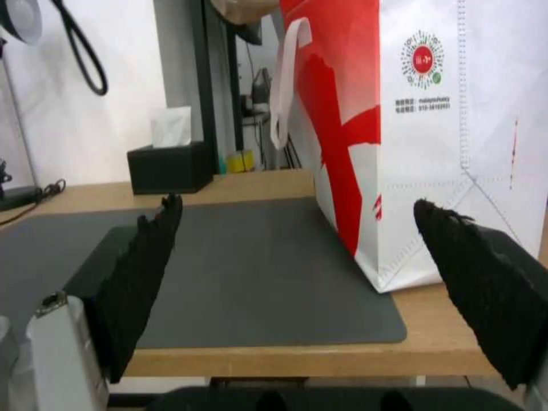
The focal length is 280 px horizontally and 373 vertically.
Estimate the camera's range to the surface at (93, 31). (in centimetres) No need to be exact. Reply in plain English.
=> The distance between the camera and the surface at (93, 31) comes out to 87 centimetres.
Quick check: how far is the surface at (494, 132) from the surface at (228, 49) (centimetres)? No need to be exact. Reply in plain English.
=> Between the surface at (494, 132) and the surface at (228, 49), the distance is 132 centimetres.
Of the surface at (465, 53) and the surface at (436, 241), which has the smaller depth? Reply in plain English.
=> Out of the surface at (465, 53) and the surface at (436, 241), closest to the camera is the surface at (436, 241).
